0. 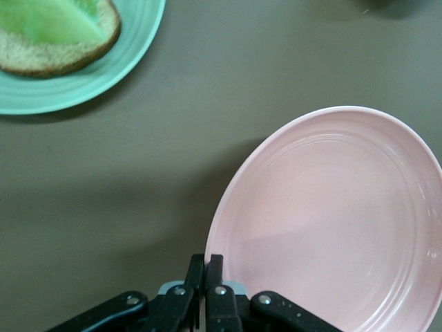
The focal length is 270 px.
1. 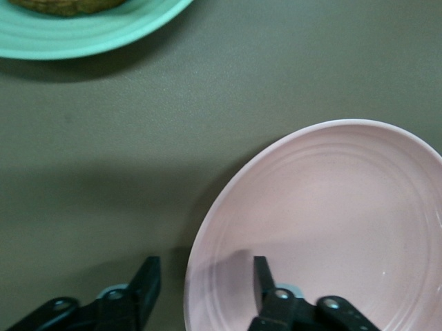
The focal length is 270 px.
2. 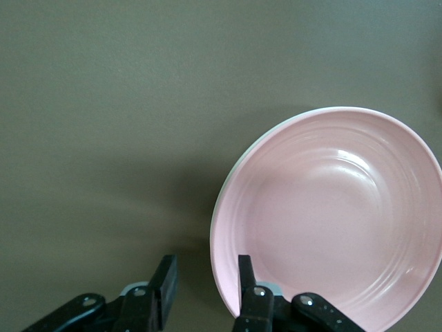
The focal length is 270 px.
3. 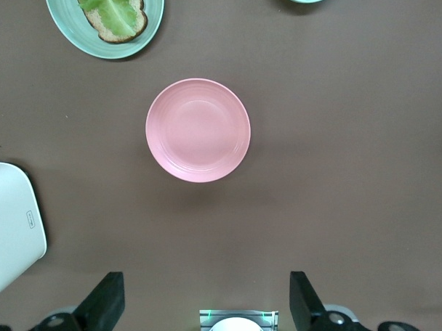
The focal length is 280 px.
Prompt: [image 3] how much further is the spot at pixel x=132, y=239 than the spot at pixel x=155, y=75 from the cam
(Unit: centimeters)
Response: 10.0 centimetres

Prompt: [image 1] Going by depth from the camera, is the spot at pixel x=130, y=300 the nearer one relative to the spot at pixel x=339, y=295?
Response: Yes

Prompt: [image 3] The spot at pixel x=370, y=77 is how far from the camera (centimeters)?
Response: 51.8 centimetres

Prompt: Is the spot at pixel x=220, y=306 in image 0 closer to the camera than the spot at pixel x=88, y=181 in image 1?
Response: Yes

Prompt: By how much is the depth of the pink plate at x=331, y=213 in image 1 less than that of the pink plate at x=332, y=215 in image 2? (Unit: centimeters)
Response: 5.2 centimetres

